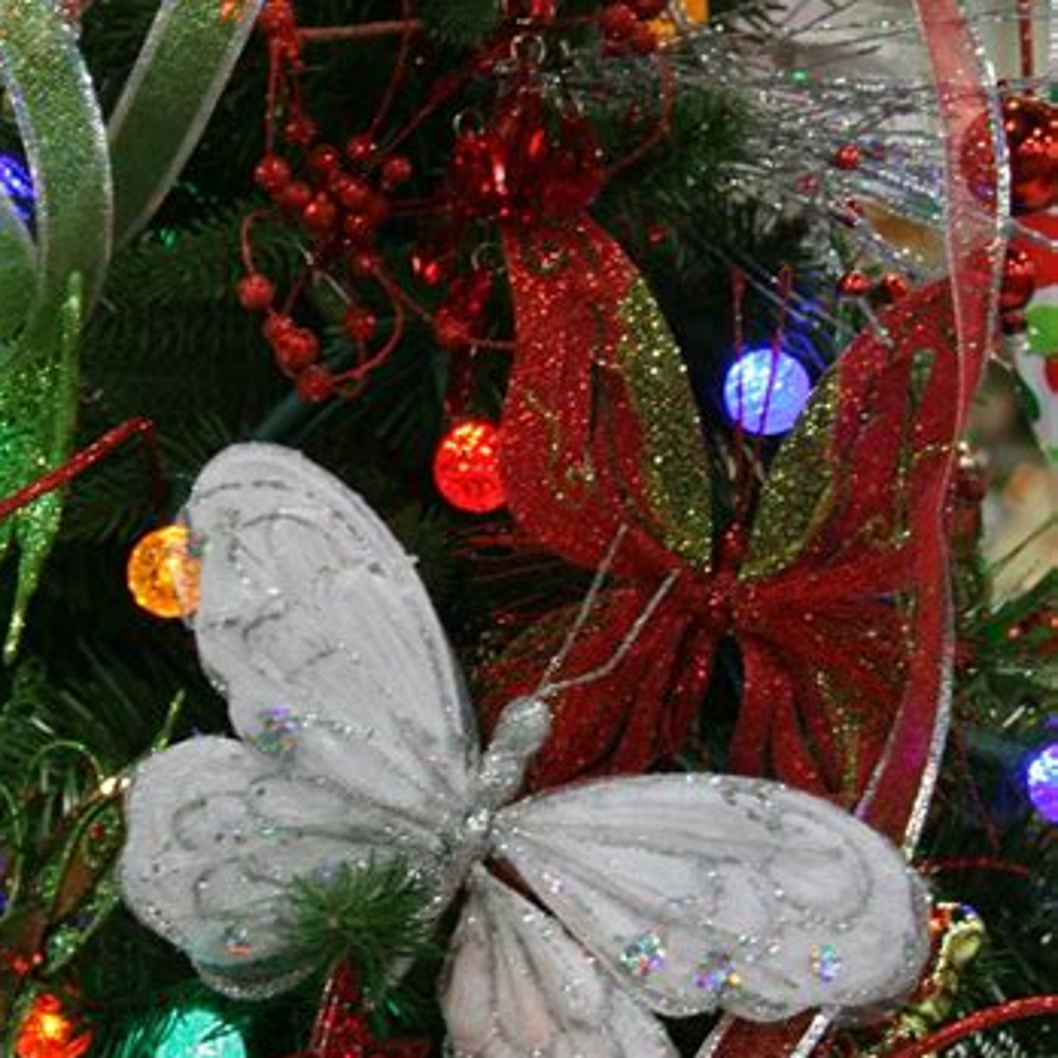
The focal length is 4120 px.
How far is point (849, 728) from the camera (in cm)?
86.4
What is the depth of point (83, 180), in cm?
86.9
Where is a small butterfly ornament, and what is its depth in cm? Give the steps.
Pixel: (469, 834)
Edges: (202, 658), (901, 998)
Span in the image = sqrt((901 - 202)**2 + (998 - 658)**2) = 777 px
Actual span ~ 15.3 cm
Depth = focal length * actual span / span in the image = 4120 * 15.3 / 777 = 81.1 cm
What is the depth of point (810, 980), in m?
0.79
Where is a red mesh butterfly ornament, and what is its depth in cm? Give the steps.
Pixel: (673, 542)
Edges: (563, 232), (855, 798)
Span in the image = sqrt((855 - 563)**2 + (798 - 232)**2) = 637 px
Actual span ~ 13.4 cm
Depth = focal length * actual span / span in the image = 4120 * 13.4 / 637 = 86.7 cm
